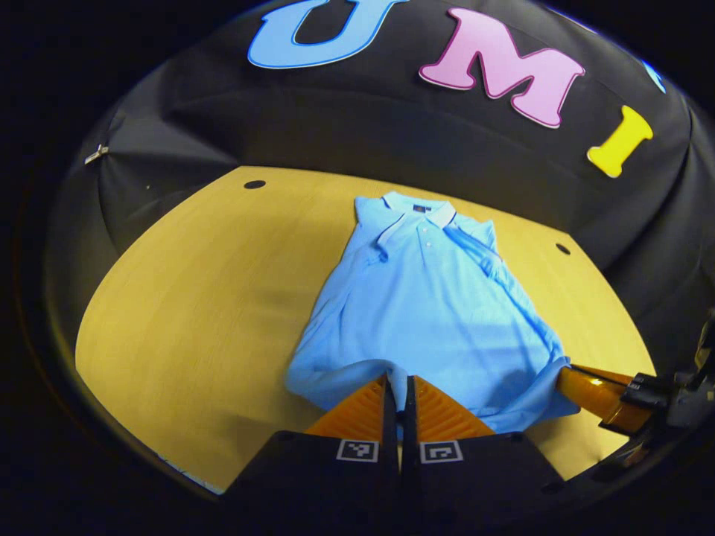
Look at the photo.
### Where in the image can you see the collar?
column 407, row 205

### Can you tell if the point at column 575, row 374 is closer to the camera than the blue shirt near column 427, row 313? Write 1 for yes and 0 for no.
1

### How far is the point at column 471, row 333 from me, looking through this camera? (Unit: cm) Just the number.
25.2

